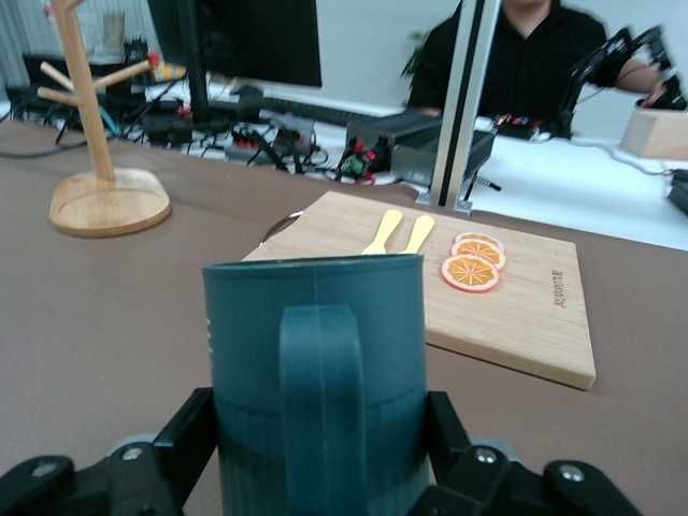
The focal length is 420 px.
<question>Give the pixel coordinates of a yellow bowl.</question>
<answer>yellow bowl not found</answer>
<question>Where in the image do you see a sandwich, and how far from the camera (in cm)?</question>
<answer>no sandwich in view</answer>
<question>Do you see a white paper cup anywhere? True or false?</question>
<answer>false</answer>
